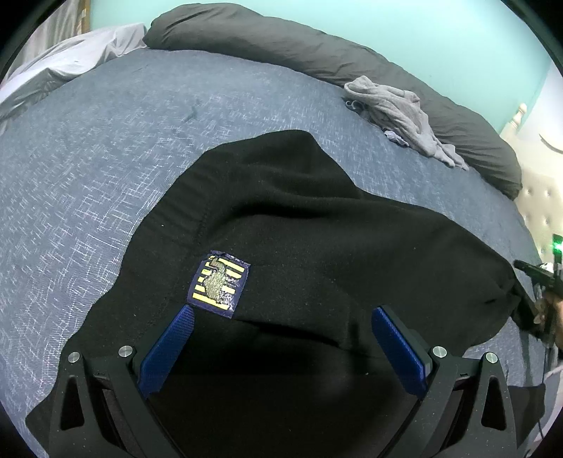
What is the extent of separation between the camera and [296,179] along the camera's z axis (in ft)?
0.54

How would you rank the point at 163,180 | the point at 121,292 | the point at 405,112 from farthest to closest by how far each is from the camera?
the point at 405,112
the point at 163,180
the point at 121,292

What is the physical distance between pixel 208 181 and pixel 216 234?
0.04m

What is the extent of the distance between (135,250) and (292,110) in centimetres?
32.8

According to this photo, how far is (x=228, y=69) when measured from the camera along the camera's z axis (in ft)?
1.35

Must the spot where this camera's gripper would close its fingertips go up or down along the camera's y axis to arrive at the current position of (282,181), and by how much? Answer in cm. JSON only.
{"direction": "up", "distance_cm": 7.8}

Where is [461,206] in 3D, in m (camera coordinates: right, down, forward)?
(0.402, -0.073, 0.358)

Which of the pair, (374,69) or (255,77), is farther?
(374,69)

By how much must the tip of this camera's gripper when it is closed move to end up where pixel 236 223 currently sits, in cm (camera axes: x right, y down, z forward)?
(-3.1, -4.6, 1.7)

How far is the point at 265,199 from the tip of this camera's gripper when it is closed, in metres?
0.07

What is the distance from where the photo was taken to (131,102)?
0.24 metres

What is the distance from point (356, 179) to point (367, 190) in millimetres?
19

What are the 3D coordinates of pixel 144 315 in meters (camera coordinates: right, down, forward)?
(-0.084, 0.046, 0.107)

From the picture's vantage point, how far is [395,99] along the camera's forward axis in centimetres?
38.5

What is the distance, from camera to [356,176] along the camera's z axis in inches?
10.36

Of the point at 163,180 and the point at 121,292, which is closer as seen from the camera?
the point at 121,292

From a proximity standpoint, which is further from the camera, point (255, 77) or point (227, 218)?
point (255, 77)

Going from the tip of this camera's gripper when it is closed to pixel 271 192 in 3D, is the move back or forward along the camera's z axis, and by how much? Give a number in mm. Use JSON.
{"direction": "forward", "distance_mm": 20}

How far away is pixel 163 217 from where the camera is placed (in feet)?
0.46

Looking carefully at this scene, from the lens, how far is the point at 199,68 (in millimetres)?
384

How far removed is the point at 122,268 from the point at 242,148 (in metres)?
0.13

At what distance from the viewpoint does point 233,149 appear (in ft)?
0.53

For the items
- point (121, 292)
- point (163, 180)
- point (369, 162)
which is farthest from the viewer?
point (369, 162)

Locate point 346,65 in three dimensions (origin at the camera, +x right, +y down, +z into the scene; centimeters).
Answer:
(20.0, -54.4, 49.5)

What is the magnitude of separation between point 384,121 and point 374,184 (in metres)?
0.29

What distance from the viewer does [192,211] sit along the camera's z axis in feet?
0.47

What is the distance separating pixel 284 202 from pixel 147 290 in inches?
4.42
